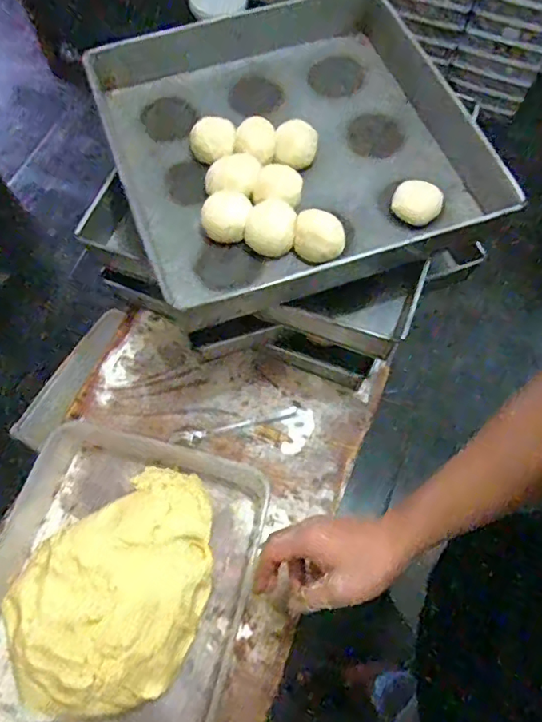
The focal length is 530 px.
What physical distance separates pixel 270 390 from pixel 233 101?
1.348 ft

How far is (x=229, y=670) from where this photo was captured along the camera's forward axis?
0.615 m

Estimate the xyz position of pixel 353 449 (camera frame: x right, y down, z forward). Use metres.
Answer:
(0.114, 0.122, 0.734)

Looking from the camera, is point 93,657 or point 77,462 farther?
point 77,462

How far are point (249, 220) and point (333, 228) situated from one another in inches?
3.88

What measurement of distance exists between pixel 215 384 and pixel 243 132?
1.120 ft

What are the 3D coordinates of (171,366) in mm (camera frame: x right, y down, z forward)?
(-147, 8, 783)

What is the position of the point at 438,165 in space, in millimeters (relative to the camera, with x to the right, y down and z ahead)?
(216, -252, 686)

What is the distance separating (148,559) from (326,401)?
32.7cm

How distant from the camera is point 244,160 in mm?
659

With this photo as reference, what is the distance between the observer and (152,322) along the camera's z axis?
80.8cm

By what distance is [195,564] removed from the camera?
0.610 meters

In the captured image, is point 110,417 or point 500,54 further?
point 110,417

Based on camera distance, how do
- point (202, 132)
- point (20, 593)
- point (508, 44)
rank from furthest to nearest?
point (202, 132) → point (20, 593) → point (508, 44)

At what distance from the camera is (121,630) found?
1.791 ft

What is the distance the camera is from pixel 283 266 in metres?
0.636

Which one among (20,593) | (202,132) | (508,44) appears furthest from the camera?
(202,132)

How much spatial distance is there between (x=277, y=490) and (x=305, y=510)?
45 mm

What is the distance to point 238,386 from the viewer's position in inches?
30.22

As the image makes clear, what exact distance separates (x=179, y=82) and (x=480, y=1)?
0.429 meters

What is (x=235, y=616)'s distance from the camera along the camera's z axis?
644mm

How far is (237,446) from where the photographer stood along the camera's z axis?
73.3cm
